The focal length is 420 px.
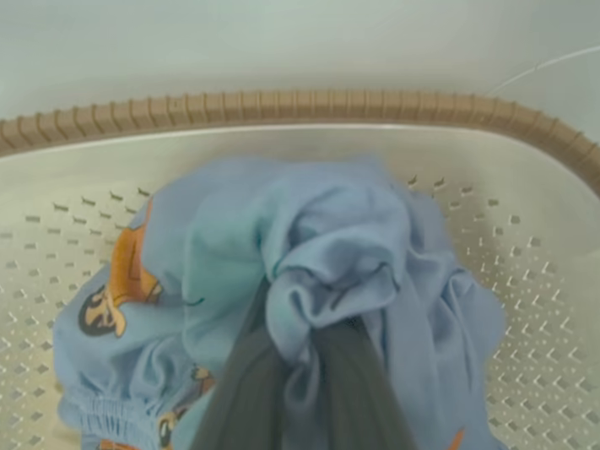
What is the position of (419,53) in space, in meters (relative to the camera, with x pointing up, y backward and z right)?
(0.057, -0.134, 0.040)

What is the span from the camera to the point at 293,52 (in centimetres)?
13.2

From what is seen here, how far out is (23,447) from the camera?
20.3cm

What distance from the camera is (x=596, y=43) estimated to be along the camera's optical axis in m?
0.135

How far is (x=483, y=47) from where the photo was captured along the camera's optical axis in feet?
0.437

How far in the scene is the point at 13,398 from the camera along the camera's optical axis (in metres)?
0.198

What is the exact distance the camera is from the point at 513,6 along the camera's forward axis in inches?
4.49

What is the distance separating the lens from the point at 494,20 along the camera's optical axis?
0.395 ft

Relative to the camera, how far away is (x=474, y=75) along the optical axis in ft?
0.491

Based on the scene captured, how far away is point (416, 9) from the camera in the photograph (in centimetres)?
11.3
